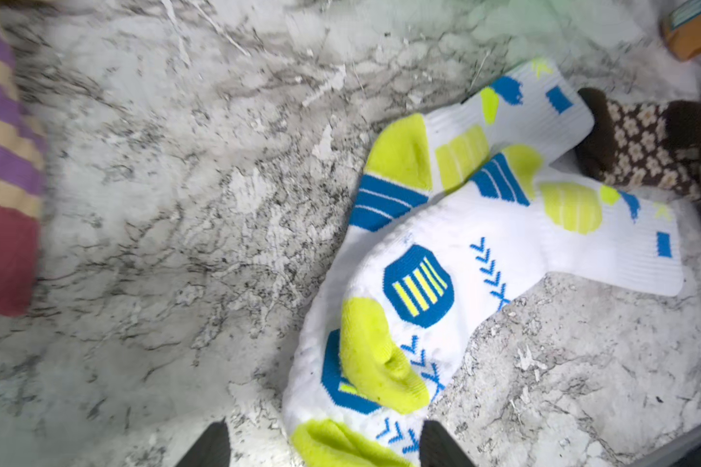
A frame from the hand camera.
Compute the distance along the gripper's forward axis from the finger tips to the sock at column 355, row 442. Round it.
5 cm.
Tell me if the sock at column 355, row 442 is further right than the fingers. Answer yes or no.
Yes.
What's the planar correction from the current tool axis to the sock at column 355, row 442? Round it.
Right 2 cm, down 8 cm.
